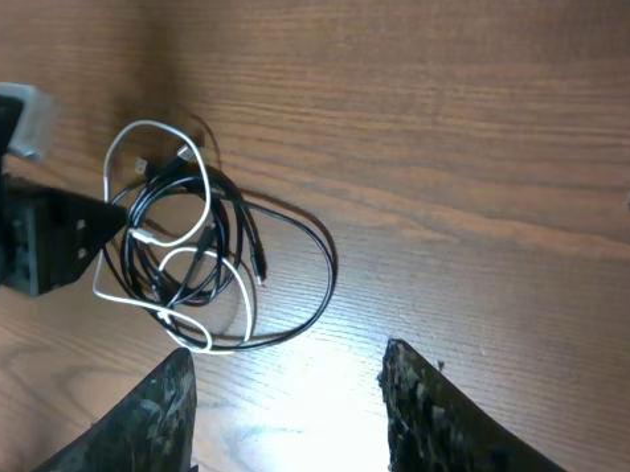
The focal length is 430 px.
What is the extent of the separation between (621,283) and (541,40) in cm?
17.4

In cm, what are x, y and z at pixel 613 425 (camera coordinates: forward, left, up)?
(31.4, -20.6, -13.1)

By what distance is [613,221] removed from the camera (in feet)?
0.996

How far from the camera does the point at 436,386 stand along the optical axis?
0.242 feet

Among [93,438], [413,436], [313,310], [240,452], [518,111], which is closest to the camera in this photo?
[93,438]

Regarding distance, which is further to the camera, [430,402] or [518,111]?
[518,111]

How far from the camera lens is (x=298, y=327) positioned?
370 mm

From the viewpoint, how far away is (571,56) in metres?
0.301

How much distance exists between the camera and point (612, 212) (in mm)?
303

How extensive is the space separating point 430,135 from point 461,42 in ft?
0.223

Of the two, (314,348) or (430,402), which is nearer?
(430,402)

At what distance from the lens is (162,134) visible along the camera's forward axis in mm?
390

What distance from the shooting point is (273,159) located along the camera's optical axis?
363 millimetres

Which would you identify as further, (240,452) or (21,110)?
(240,452)

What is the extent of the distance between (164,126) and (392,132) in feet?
0.668

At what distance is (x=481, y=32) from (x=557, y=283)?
186 millimetres

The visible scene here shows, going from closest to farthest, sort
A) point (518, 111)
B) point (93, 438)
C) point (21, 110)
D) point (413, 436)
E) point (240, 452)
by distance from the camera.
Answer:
point (93, 438), point (413, 436), point (21, 110), point (518, 111), point (240, 452)

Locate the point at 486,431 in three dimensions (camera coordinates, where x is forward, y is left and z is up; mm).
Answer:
(61, -24, -27)

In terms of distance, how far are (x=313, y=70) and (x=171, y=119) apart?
13.9cm

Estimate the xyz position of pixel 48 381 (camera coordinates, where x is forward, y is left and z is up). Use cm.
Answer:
(45.7, 30.0, -16.4)

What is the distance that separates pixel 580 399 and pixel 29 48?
1.928 ft

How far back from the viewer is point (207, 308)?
0.393 meters

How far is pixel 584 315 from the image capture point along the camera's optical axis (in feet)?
1.027
